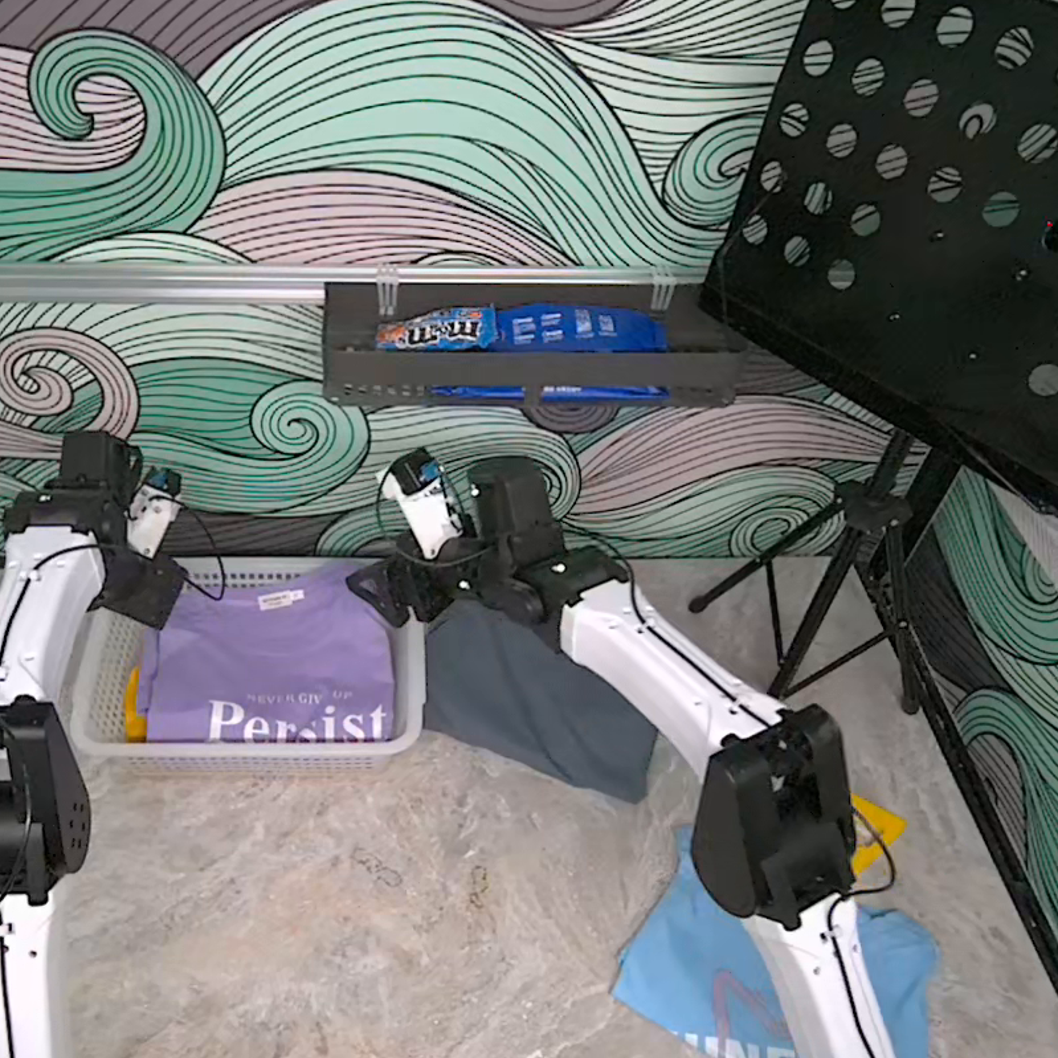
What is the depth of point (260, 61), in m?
0.836
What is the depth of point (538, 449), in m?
1.170
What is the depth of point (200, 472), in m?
1.186
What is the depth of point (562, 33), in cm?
81.9
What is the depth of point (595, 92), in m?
0.850
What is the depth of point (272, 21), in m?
0.817
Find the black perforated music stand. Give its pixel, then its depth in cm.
(1009, 225), 66.0 cm
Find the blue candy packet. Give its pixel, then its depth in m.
(558, 327), 0.937 m
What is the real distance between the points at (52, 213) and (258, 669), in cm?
50.2
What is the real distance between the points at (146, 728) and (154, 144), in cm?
55.7
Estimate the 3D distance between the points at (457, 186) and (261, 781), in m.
0.627
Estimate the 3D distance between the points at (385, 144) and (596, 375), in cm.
28.9
